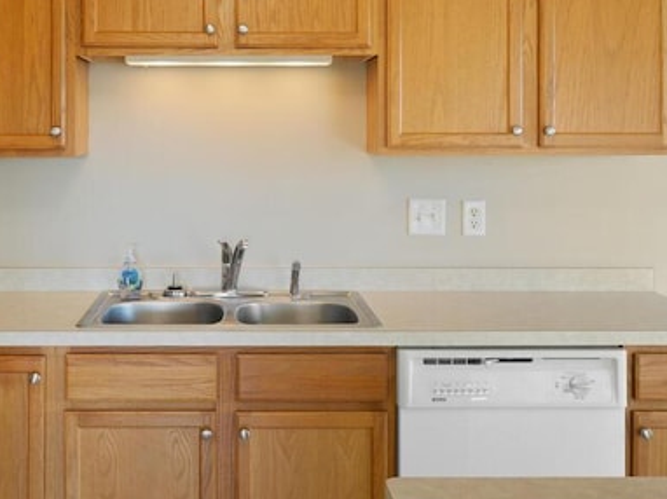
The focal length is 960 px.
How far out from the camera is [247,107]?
10.2 ft

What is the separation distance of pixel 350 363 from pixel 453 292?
0.72m

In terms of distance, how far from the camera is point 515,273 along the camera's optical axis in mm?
3216

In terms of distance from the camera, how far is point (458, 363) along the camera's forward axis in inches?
101

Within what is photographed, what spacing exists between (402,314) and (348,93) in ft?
2.64

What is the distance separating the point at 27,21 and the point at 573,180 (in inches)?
71.6

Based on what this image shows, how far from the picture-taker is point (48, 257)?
3085 millimetres

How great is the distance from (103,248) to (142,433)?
2.60 feet

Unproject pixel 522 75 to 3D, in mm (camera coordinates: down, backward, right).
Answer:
(-515, -2878, 558)

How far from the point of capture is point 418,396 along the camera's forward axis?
8.35 ft

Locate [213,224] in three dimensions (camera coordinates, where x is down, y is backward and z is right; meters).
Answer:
(-0.08, -3.14, -0.39)

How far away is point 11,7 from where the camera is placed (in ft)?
8.94

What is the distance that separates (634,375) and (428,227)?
85 cm

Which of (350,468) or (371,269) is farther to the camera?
(371,269)

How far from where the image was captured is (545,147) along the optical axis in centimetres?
290

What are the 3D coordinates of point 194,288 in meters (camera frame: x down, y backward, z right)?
(0.13, -3.10, -0.45)

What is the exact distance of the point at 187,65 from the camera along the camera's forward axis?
306 cm

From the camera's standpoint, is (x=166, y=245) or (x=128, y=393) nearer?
(x=128, y=393)

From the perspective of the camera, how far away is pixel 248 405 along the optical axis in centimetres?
256

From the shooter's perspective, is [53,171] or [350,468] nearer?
[350,468]

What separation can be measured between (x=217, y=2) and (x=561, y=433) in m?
1.54
